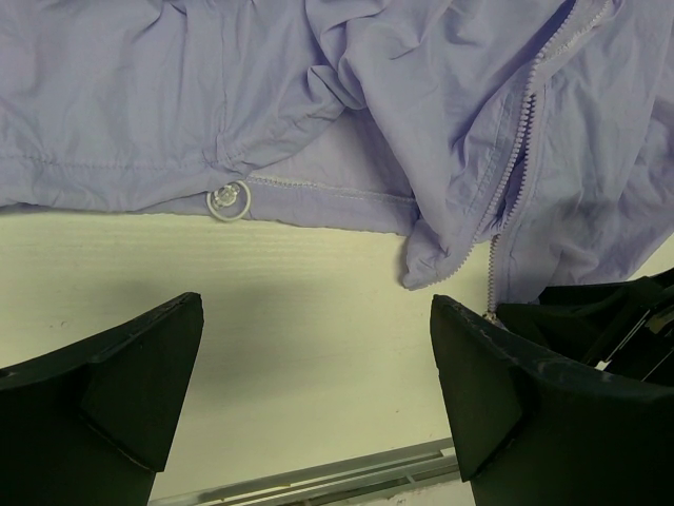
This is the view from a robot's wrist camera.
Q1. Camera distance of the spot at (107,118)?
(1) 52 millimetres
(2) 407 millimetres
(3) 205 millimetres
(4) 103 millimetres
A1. 3

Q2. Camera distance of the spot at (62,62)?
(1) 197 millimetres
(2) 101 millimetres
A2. 1

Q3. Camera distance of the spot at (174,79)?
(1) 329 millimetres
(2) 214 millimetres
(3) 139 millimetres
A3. 2

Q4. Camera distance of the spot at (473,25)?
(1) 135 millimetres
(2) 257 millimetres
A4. 2

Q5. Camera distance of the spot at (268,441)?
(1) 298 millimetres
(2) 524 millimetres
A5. 1

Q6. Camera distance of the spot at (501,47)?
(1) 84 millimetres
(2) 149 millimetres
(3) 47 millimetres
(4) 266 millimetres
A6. 4

